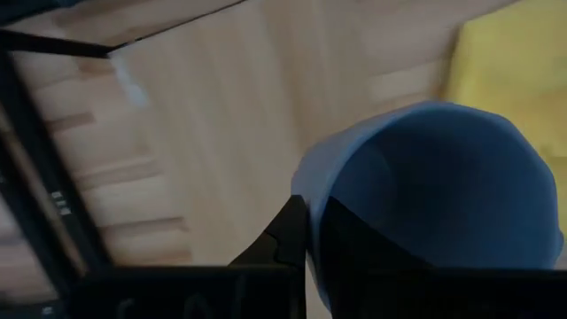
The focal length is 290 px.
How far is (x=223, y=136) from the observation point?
9.77 inches

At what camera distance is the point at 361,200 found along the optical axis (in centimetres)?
16.0

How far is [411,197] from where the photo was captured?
0.518ft

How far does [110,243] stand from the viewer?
0.342 m

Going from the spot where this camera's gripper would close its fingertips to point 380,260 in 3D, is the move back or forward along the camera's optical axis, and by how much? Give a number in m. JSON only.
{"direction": "back", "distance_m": 0.049}

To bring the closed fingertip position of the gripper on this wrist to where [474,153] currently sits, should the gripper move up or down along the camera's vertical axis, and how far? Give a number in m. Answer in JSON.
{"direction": "up", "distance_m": 0.023}

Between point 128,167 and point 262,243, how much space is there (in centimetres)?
29.3

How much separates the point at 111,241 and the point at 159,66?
23.0 centimetres

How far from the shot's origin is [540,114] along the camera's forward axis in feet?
0.820

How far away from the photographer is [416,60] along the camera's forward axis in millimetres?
263

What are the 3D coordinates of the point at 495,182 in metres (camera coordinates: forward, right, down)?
(0.116, 0.086, 0.008)

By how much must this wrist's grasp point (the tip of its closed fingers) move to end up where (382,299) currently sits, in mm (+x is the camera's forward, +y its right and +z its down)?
(-59, 7, 5)

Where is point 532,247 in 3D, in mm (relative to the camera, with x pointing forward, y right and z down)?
(104, 90, 31)

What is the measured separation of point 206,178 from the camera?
0.261m

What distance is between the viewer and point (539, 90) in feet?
0.772

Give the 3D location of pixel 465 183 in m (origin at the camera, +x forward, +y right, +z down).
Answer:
(0.129, 0.082, 0.010)

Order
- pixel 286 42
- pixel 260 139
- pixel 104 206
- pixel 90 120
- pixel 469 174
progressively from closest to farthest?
pixel 469 174 → pixel 286 42 → pixel 260 139 → pixel 90 120 → pixel 104 206

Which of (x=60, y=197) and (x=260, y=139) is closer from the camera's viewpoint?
(x=260, y=139)

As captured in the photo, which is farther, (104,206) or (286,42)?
(104,206)

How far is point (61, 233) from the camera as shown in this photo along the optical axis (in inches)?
12.85

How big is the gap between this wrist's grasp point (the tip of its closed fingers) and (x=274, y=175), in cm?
14.9

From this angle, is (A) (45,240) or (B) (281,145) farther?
(A) (45,240)

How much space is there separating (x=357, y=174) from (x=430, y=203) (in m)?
0.040

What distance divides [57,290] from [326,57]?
1.312 feet

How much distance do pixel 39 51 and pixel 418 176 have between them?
0.229 meters

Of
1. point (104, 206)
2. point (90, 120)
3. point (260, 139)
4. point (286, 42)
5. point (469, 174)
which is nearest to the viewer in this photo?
point (469, 174)

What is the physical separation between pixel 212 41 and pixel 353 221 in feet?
0.646
